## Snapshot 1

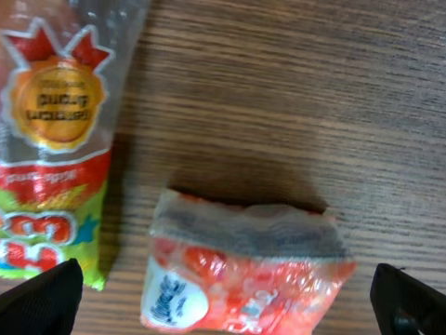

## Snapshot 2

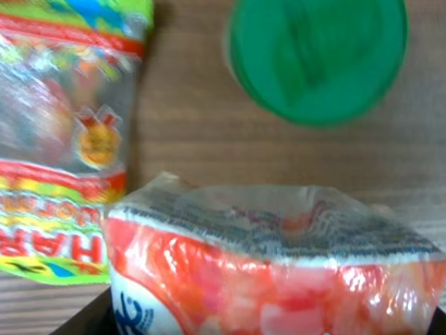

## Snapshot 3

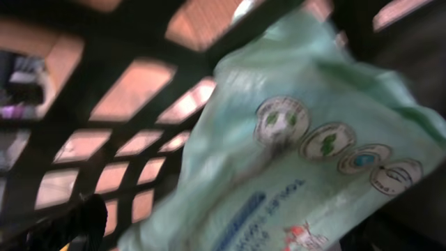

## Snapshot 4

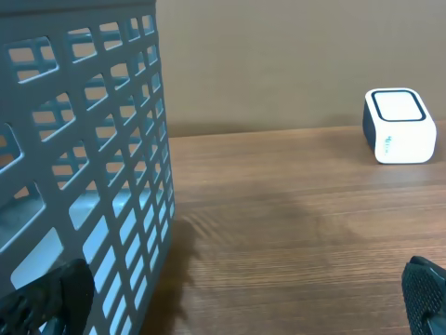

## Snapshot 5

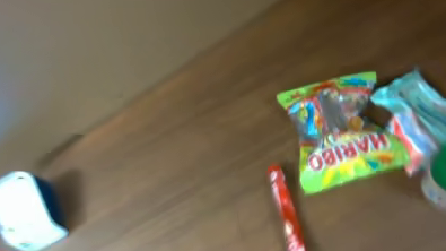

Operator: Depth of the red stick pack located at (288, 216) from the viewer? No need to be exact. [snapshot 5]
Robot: 0.52 meters, roughly.
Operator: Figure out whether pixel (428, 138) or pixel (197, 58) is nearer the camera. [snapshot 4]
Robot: The nearer one is pixel (428, 138).
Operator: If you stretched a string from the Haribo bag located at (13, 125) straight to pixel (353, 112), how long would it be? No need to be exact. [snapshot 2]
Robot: ~0.17 meters
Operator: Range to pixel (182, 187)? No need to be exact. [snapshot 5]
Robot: 0.61 meters, roughly.
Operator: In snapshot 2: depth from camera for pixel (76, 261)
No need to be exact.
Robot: Pixel (76, 261) sits about 0.22 meters away.
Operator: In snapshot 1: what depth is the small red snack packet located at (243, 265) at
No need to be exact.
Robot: I'd estimate 0.10 meters.
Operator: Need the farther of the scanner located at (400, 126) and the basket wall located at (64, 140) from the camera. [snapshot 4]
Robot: The scanner is further away.
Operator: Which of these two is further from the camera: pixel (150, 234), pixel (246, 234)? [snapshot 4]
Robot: It's pixel (246, 234).
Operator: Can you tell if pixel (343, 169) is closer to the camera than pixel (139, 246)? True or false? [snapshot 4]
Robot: False.
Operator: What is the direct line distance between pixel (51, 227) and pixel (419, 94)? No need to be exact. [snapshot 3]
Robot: The distance is about 0.13 meters.
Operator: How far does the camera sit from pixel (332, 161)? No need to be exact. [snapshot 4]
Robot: That's 0.48 meters.
